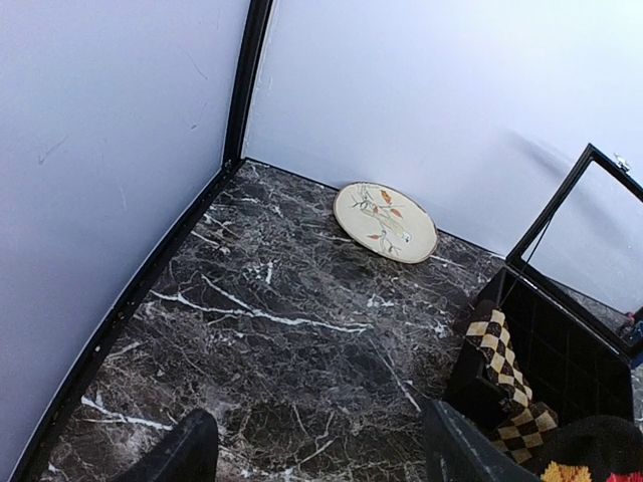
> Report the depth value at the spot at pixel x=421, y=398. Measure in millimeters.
Roughly 393 millimeters
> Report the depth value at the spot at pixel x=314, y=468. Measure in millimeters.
Roughly 304 millimeters
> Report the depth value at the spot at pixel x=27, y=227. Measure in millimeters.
Roughly 220 millimeters
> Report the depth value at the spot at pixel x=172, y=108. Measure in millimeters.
Roughly 400 millimeters
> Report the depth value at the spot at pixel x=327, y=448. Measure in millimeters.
Roughly 323 millimeters
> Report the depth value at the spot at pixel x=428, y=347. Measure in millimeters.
Roughly 453 millimeters
